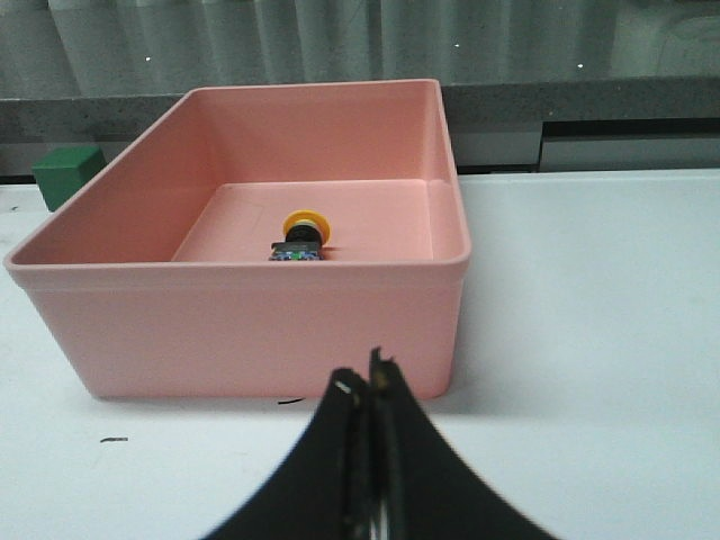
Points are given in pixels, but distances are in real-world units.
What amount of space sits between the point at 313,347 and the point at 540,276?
0.677 ft

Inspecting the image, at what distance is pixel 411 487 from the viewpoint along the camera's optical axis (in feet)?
0.23

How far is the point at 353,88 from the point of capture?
526 mm

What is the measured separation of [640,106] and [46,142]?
23.65 inches

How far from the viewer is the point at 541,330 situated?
1.220 feet

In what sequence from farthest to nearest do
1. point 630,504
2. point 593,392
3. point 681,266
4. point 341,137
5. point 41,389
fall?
point 341,137, point 681,266, point 41,389, point 593,392, point 630,504

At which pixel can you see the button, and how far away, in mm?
(302, 235), 429 mm

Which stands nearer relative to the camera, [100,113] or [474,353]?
[474,353]

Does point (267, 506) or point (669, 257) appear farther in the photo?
point (669, 257)

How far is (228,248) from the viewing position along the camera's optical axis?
1.570 feet

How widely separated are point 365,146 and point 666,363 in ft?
1.09

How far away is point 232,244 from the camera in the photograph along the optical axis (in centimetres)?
48.4

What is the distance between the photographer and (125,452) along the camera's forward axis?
308 millimetres

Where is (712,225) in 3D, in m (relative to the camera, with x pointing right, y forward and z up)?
(0.299, 0.469, 0.026)

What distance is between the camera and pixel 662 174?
0.55 metres

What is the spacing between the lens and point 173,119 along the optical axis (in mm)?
485

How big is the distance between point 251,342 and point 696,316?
0.965ft

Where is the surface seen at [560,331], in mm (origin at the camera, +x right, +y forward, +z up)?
(136, 370, -49)
